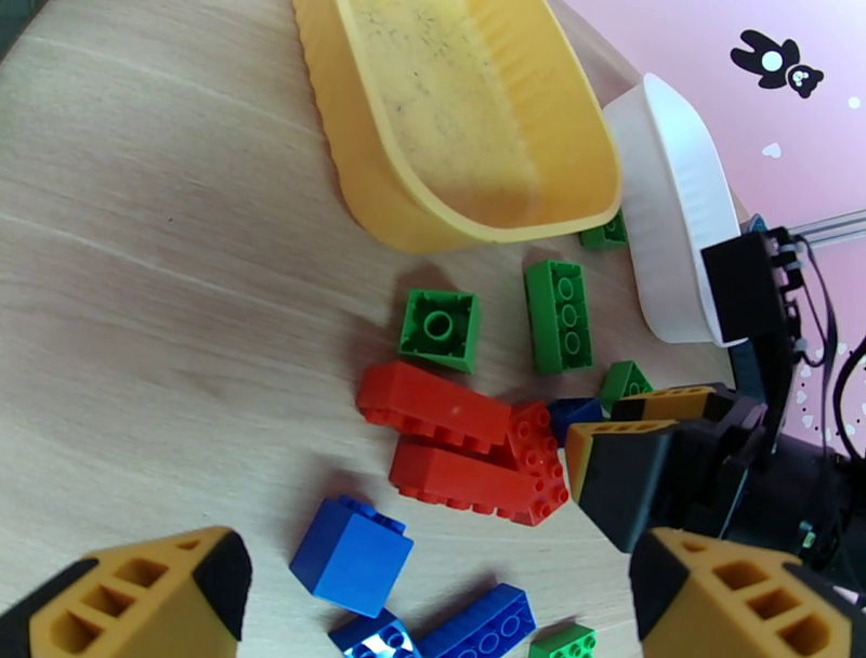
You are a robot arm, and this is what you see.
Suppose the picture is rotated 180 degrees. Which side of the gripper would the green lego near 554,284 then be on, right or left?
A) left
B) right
A)
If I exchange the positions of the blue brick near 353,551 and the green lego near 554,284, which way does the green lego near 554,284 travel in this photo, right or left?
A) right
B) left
B)
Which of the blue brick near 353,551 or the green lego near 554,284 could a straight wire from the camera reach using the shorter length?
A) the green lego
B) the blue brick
B)
